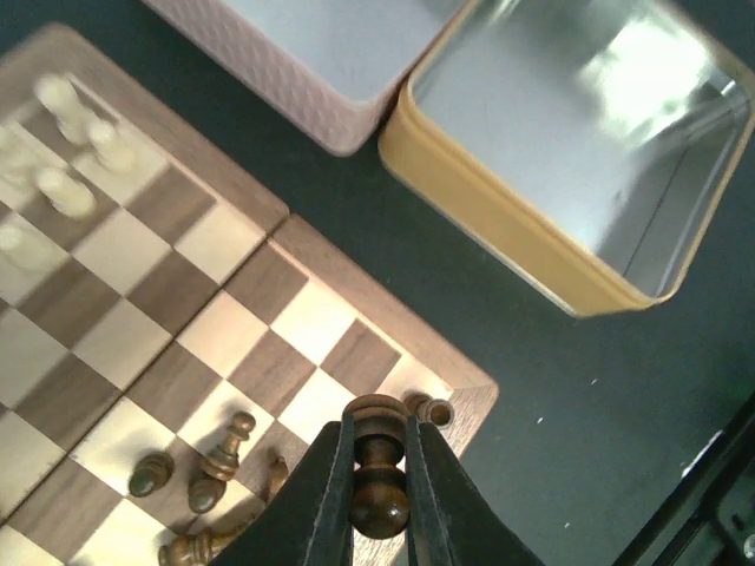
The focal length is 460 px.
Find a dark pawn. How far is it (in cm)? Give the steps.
Location: (153, 471)
Edge pixels: (138, 463), (161, 486)
Size in the image = sqrt((161 - 138)^2 + (486 - 463)^2) = 33 px
True size: about 1.3 cm
Depth = focal length * true size / size in the image = 460 * 1.3 / 33 = 18.1 cm
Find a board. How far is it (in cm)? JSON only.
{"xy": [192, 305], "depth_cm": 21.2}
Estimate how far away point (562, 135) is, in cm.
31.7
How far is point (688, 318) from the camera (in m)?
0.32
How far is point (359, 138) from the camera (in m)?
0.26
